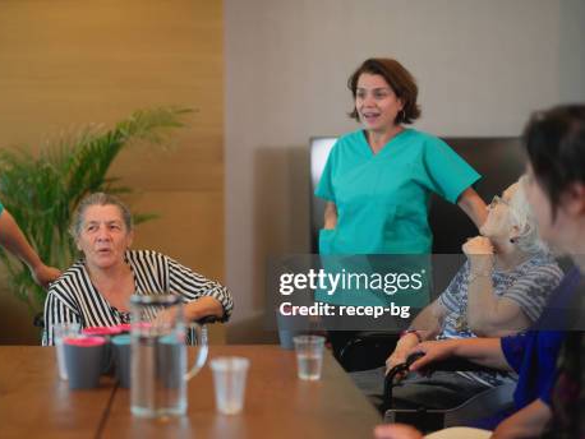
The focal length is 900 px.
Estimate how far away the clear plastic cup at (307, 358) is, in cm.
200.4
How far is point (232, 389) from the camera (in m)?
1.68
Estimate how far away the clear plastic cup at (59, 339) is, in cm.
193.0
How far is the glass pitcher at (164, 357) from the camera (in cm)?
160.0
